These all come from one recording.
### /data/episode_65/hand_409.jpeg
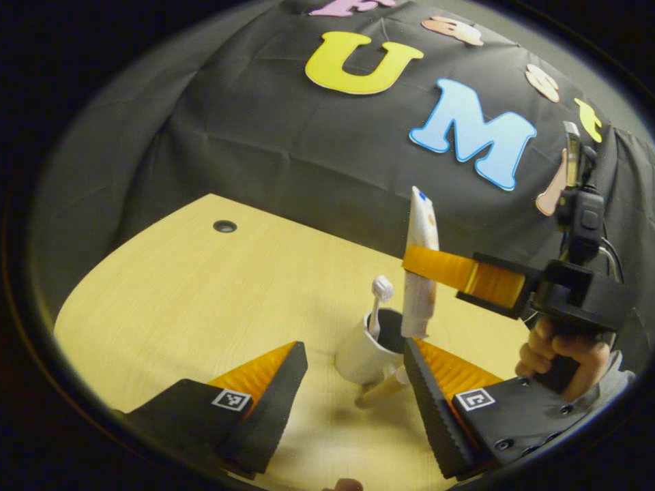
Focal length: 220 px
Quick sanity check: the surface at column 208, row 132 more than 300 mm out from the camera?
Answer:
Yes.
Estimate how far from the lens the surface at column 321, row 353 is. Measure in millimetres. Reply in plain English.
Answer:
The depth is 295 mm.
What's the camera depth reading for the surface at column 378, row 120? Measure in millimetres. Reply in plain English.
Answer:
475 mm.
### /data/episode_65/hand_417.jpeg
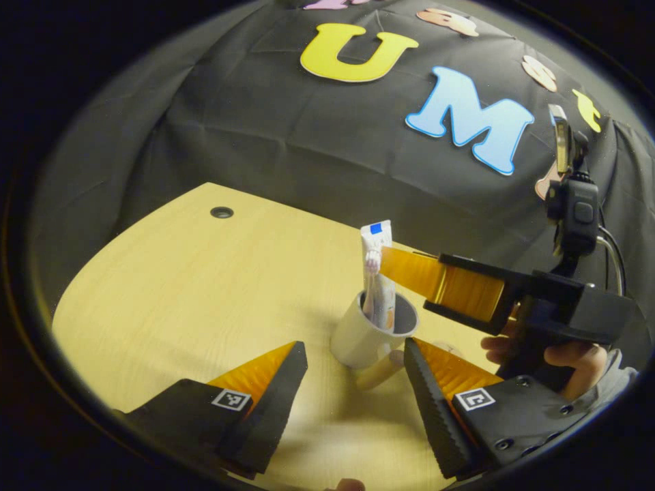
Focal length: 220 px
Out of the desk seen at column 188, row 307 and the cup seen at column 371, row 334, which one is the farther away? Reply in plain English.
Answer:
The desk is farther.
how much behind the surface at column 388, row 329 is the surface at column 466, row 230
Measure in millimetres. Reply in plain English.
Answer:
373 mm, approximately.
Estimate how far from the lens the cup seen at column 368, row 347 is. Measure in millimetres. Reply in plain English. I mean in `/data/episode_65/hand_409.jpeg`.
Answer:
Close to 223 mm.
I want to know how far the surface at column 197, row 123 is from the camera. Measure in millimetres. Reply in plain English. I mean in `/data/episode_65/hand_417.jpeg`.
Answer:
It's 528 mm away.
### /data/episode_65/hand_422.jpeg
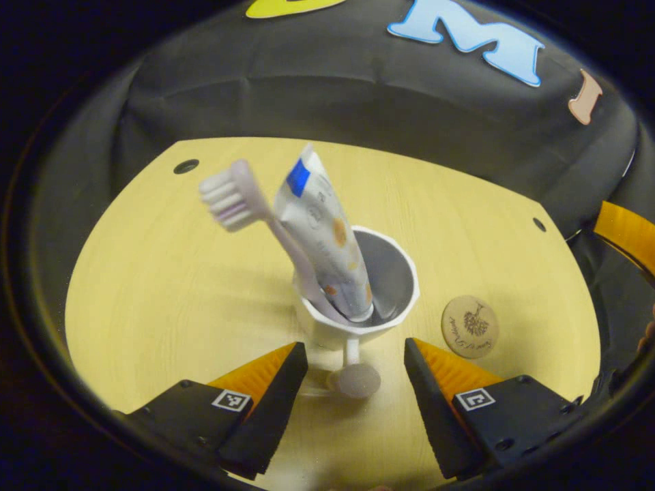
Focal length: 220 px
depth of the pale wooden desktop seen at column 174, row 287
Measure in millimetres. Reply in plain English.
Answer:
The pale wooden desktop seen at column 174, row 287 sits about 225 mm away.
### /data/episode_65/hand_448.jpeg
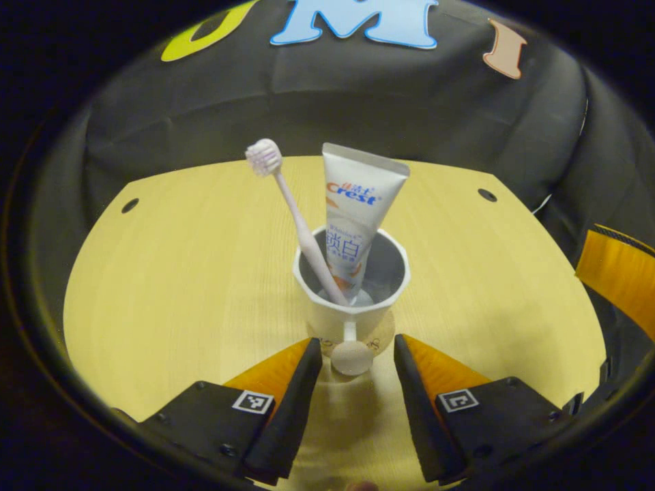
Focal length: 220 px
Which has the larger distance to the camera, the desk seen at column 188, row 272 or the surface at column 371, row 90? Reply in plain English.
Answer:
The surface at column 371, row 90.
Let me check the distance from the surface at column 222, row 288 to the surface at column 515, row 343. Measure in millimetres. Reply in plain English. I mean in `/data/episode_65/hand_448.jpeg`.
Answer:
About 440 mm.
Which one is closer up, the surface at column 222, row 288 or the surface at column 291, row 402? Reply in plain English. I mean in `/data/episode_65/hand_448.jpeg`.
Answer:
I'd say the surface at column 291, row 402.
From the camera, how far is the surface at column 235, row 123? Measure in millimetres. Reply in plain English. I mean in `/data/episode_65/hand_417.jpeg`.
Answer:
The depth is 525 mm.
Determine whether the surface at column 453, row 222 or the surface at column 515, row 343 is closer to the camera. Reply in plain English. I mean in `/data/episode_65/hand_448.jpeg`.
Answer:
The surface at column 515, row 343 is closest.
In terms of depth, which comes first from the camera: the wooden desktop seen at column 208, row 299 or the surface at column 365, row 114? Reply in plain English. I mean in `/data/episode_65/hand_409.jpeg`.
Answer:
Looks like the wooden desktop seen at column 208, row 299.
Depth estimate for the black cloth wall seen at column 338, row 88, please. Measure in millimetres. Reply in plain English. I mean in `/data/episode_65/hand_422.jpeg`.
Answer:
Roughly 347 mm from the viewpoint.
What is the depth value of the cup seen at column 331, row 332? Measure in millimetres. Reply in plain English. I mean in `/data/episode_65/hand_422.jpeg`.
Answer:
130 mm, roughly.
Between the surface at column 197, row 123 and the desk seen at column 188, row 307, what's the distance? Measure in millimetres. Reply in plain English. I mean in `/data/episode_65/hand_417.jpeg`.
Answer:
I get 672 mm.
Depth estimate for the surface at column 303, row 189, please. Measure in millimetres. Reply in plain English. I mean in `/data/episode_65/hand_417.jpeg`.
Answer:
Its depth is about 617 mm.
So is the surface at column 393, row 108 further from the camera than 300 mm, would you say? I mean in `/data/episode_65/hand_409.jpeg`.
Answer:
Yes.
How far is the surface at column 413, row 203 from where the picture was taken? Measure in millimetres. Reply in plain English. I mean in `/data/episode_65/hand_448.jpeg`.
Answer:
Maybe 401 mm.
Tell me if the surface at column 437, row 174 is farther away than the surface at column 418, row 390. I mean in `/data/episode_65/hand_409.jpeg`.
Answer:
Yes.
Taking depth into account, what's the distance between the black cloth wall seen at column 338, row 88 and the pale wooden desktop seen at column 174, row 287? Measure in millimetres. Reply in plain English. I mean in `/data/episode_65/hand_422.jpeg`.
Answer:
Around 494 mm.
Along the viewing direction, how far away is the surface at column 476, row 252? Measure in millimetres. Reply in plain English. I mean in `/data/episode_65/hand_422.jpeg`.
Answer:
315 mm from the camera.
